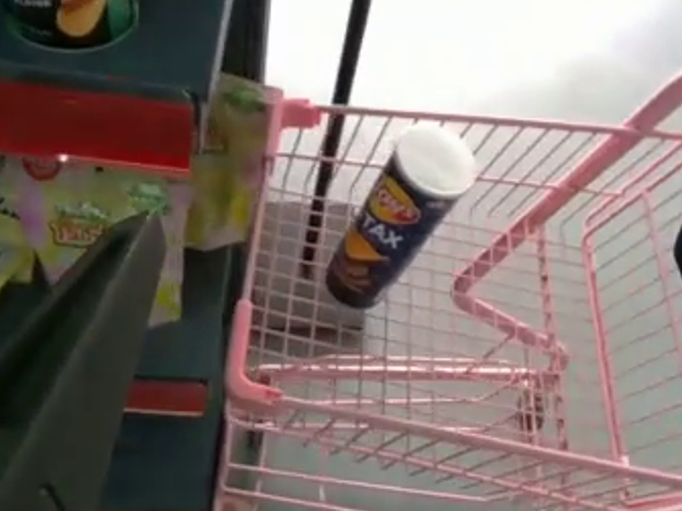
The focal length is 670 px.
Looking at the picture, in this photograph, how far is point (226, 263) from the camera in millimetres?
779

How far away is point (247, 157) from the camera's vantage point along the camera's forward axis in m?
0.706

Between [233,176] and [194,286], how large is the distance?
13.3 centimetres

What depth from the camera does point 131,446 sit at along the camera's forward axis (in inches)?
40.72

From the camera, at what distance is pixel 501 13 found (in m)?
2.052

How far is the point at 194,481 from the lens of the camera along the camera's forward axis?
3.382 ft

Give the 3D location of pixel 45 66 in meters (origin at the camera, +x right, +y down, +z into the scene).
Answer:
(-0.145, -0.093, 0.339)

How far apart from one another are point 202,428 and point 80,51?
815 millimetres

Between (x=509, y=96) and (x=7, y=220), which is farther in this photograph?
(x=509, y=96)

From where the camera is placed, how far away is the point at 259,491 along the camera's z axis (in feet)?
3.657

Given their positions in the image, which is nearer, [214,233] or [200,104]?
[200,104]

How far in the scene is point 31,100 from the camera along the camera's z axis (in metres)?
0.344

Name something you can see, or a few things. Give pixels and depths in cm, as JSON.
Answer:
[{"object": "cart can", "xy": [398, 214], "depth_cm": 54.9}]

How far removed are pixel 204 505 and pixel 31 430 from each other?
1.021m

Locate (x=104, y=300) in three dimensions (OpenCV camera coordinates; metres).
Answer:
(-0.033, 0.006, 0.097)

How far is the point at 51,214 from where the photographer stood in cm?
61.7

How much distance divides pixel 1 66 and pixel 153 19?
0.081 metres
